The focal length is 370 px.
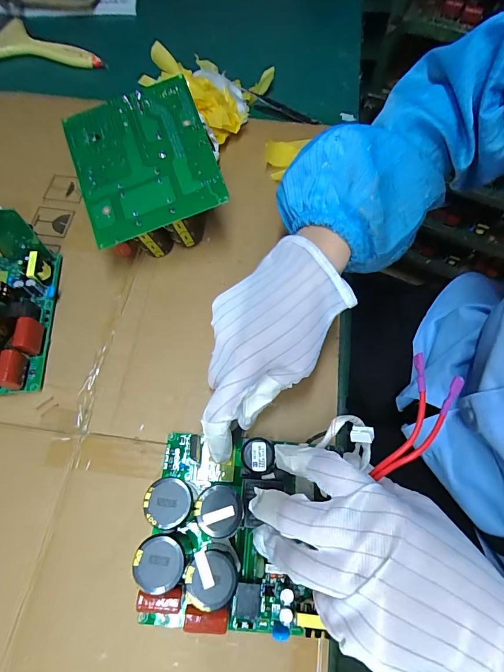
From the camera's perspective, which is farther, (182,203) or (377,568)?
(182,203)

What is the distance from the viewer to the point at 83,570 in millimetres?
254

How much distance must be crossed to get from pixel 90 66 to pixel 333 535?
2.056 ft

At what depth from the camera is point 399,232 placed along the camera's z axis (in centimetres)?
27.4

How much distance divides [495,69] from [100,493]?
40.3 cm

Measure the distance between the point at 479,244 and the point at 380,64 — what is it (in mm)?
480

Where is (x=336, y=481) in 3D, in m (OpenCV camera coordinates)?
(0.048, 0.083, 0.209)

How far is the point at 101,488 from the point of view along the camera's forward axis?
0.908 feet

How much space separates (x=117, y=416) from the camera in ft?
0.99

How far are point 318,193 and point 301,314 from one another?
9.7 centimetres

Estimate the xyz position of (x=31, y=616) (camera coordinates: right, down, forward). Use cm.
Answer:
(-14.7, 18.8, 24.5)

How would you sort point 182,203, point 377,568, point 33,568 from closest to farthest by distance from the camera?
point 377,568
point 33,568
point 182,203

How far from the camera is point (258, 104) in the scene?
0.46 meters

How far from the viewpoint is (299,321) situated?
0.829ft

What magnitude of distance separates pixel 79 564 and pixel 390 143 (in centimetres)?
36.9

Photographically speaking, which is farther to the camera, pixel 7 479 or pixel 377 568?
pixel 7 479

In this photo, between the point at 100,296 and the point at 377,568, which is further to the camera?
the point at 100,296

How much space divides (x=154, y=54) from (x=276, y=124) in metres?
0.15

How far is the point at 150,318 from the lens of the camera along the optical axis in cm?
33.4

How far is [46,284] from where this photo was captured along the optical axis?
33.9cm

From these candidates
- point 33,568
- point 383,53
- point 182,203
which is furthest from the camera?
point 383,53

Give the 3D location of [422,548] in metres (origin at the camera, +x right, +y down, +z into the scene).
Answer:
(0.085, 0.105, 0.182)

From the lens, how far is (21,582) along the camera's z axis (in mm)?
254
